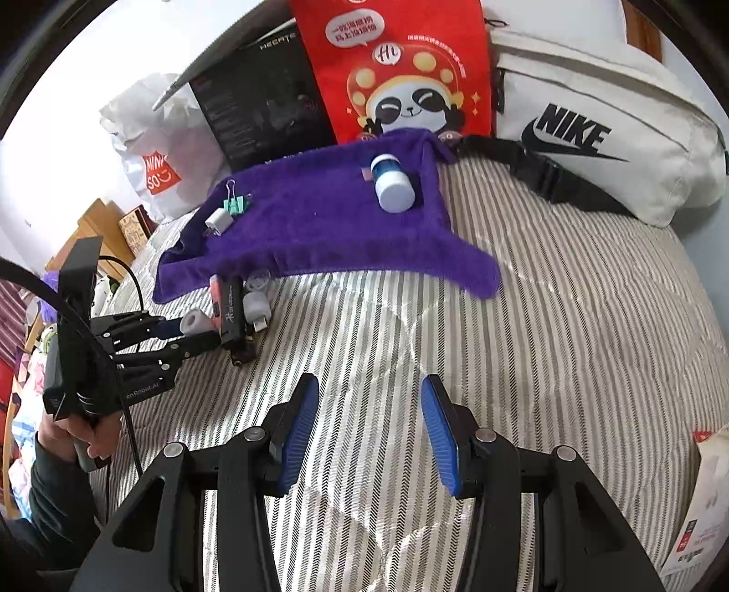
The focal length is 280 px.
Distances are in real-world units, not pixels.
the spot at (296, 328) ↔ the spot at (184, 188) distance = 394 mm.
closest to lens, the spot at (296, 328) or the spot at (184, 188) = The spot at (296, 328).
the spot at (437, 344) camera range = 187 mm.
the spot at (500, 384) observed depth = 160 mm.
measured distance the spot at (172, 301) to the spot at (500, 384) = 366 mm.
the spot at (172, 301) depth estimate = 294 mm.
